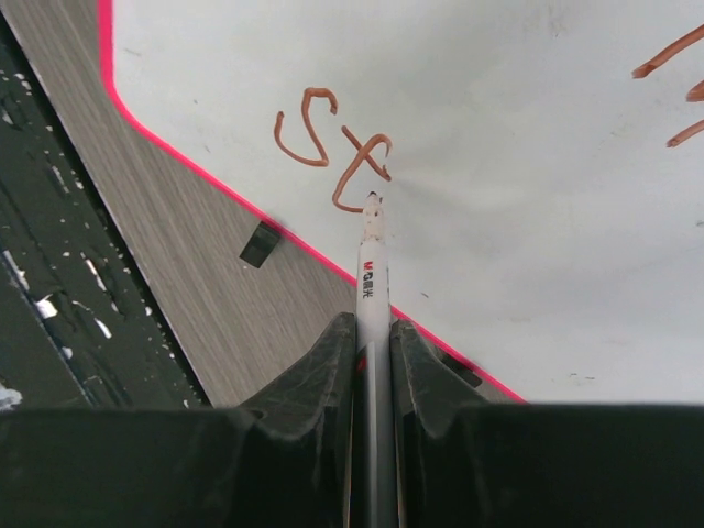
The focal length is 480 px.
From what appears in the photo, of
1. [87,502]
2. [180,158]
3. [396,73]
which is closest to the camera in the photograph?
[87,502]

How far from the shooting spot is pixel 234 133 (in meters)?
0.22

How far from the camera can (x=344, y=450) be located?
0.10m

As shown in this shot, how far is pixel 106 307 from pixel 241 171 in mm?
131

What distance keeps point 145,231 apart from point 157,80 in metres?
0.10

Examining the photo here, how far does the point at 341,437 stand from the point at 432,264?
0.465 ft

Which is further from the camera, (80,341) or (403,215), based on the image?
(80,341)

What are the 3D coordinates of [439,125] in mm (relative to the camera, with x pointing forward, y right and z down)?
(161, 30, -47)

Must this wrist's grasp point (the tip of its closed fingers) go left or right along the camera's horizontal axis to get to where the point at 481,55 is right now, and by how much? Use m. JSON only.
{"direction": "right", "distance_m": 0.030}

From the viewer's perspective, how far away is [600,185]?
0.15 m

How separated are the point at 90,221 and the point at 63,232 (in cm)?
1.7

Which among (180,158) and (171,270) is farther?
(171,270)

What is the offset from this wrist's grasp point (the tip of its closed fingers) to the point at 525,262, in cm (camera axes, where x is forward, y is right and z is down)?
(4.2, 6.4, -2.1)

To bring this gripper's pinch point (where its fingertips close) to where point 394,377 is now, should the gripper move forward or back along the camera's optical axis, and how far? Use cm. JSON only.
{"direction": "back", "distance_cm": 4.7}

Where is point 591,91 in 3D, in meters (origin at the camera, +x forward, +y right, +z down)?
(0.128, 0.066, -0.048)

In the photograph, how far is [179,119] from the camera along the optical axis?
0.23 metres

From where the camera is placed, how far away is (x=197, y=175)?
0.917 ft

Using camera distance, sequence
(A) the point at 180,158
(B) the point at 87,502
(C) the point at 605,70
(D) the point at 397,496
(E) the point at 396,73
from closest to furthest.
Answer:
(B) the point at 87,502
(D) the point at 397,496
(C) the point at 605,70
(E) the point at 396,73
(A) the point at 180,158

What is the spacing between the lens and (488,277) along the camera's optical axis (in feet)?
0.69

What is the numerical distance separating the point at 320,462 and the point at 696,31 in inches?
4.92

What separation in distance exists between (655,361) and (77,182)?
313mm

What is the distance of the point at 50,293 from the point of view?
29.2cm

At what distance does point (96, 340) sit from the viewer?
29.9 centimetres

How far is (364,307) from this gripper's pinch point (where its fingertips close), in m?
0.01

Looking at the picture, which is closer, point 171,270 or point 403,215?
point 403,215

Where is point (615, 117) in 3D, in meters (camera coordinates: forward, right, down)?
(0.129, 0.074, -0.041)

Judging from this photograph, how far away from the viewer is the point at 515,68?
13.4 centimetres
